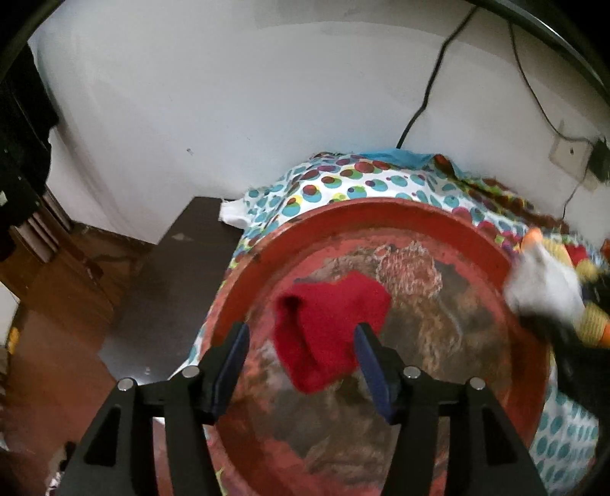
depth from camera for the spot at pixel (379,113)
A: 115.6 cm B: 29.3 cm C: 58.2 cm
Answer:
B
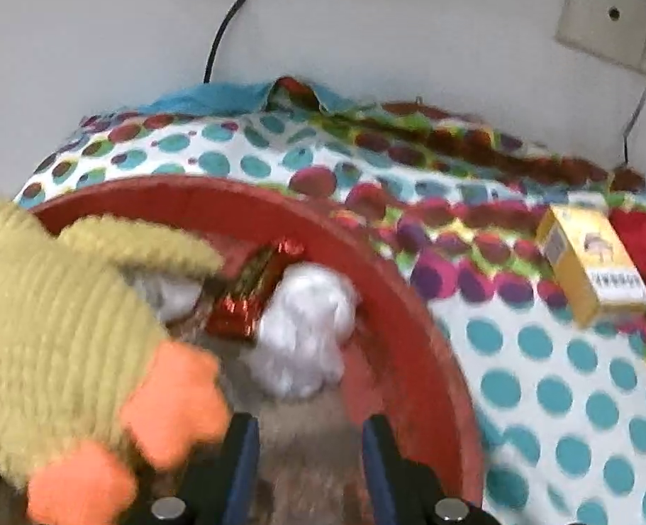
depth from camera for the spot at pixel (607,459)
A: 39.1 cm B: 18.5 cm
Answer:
B
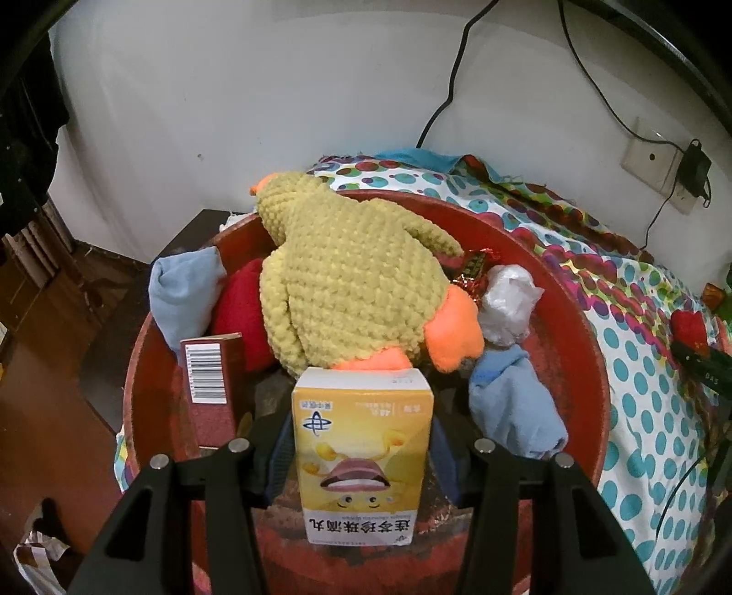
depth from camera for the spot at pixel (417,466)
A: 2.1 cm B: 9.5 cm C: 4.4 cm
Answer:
B
